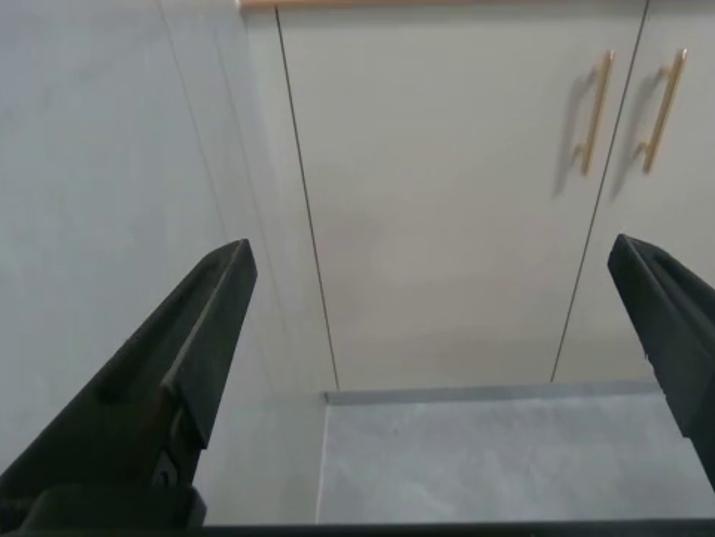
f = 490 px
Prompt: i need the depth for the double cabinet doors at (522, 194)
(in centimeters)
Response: 62.5 cm

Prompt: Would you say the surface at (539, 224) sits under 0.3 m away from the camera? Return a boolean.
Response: False

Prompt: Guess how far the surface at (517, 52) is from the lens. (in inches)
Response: 20.3 in

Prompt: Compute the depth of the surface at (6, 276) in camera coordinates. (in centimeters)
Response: 20.2 cm

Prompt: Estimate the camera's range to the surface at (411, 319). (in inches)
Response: 30.1 in

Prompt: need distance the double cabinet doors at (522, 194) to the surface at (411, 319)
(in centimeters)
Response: 26.1 cm

